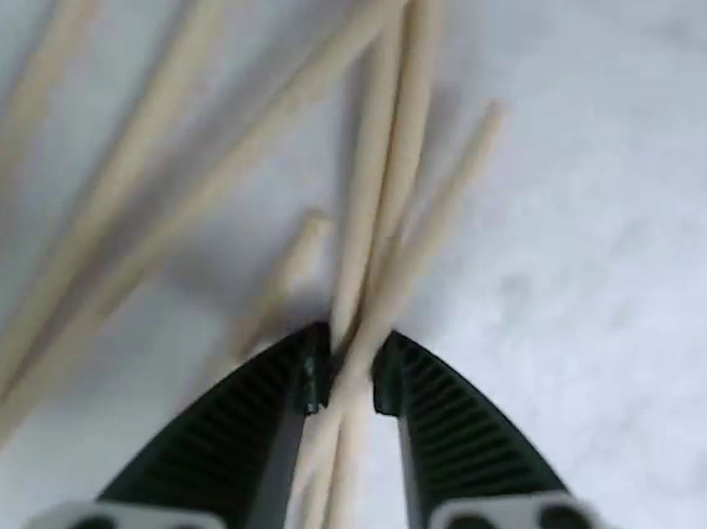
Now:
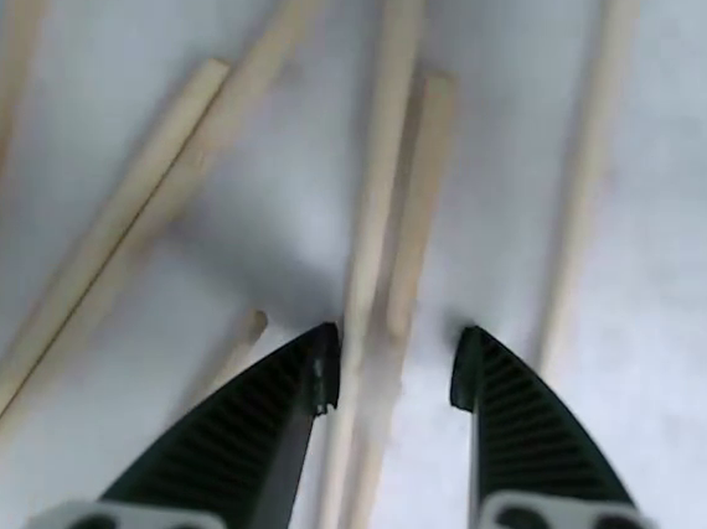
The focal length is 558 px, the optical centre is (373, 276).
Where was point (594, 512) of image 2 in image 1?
on the gripper
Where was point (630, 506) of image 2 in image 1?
on the gripper
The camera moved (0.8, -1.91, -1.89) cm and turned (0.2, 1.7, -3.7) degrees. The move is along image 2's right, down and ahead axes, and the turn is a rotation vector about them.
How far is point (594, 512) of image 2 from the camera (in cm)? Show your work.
Same point in image 1: it moves with the camera, so can't triangulate
Estimated depth: about 7.8 cm
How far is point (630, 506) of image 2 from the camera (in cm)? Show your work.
Same point in image 1: it moves with the camera, so can't triangulate
Estimated depth: about 7.9 cm
